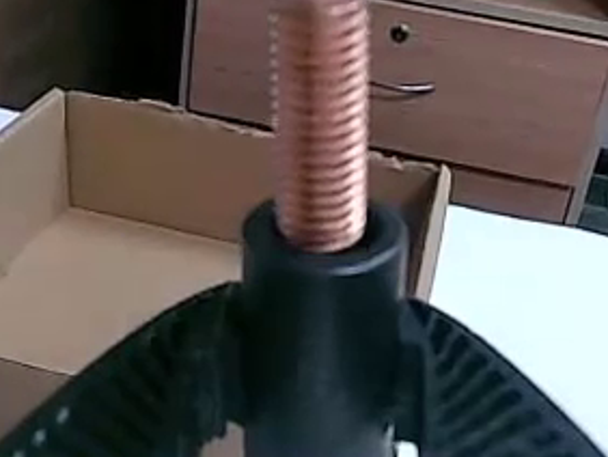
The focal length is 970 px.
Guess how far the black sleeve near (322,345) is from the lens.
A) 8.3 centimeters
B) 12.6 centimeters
B
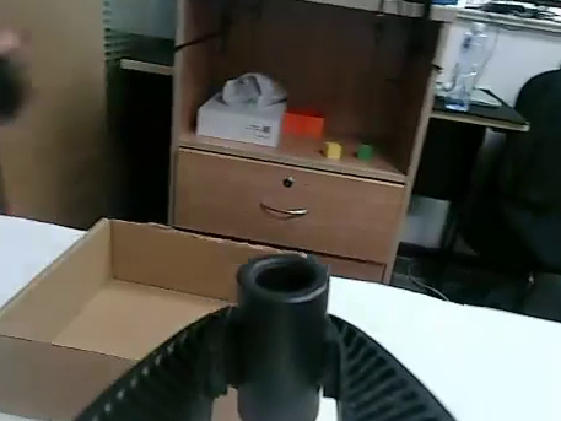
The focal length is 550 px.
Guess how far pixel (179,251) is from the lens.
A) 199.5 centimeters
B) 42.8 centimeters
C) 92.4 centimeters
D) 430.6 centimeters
B
